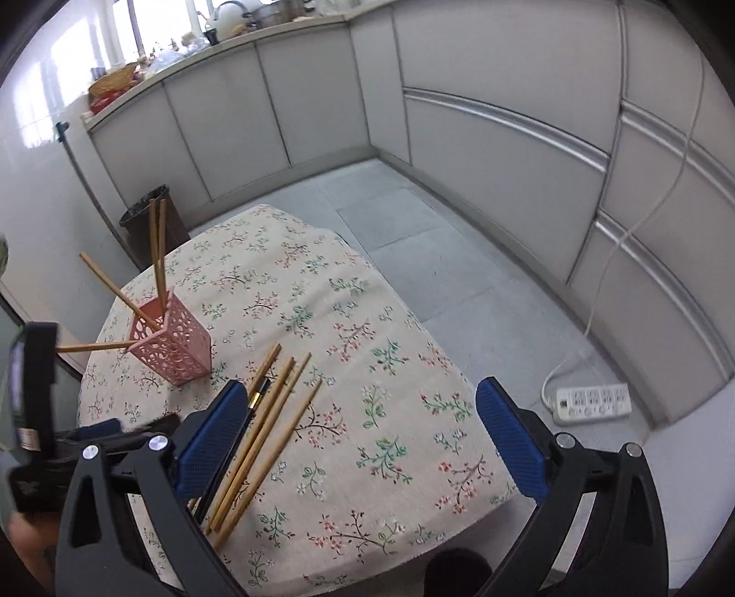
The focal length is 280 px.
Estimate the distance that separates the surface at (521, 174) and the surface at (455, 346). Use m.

0.427 m

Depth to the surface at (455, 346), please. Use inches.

23.5 in

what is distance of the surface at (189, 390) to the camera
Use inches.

12.4 in

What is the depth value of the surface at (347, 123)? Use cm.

113.3 cm

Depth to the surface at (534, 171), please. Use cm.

48.6 cm

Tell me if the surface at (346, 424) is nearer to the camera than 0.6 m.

yes

